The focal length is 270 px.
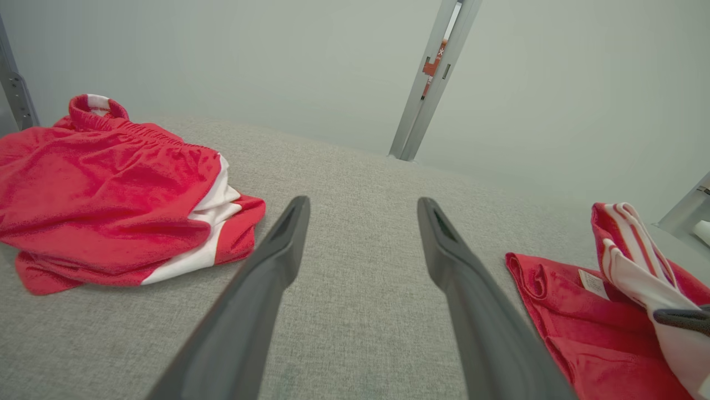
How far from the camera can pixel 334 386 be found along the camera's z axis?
157mm

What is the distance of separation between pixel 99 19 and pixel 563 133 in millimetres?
1179

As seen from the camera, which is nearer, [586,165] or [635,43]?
[635,43]

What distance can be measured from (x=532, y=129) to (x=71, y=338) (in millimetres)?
898

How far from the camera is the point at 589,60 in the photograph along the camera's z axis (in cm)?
62.6

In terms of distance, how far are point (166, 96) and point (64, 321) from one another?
2.237 feet

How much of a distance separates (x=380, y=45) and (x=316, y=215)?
0.504 meters

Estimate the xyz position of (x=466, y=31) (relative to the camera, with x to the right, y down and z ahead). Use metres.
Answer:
(0.253, -0.358, 0.597)

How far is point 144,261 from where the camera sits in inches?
6.53

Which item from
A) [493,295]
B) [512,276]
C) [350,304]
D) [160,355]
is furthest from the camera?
[512,276]

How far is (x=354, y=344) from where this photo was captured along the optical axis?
0.583 ft

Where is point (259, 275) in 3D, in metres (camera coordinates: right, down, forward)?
(-0.024, 0.022, 0.070)

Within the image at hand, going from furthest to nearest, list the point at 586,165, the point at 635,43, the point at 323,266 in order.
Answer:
1. the point at 586,165
2. the point at 635,43
3. the point at 323,266

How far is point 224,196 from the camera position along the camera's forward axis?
209 mm

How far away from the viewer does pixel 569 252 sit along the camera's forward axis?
325mm

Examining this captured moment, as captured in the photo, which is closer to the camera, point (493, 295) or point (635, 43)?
point (493, 295)

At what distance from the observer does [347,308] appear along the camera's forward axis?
0.196m

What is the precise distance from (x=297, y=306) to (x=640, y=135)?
3.406 ft

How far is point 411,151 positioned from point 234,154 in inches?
21.26

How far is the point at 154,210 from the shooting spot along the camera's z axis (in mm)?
186

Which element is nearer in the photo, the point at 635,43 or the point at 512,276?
the point at 512,276

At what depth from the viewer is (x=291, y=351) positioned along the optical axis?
165mm

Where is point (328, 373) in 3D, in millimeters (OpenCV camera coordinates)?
(-16, 110, 161)
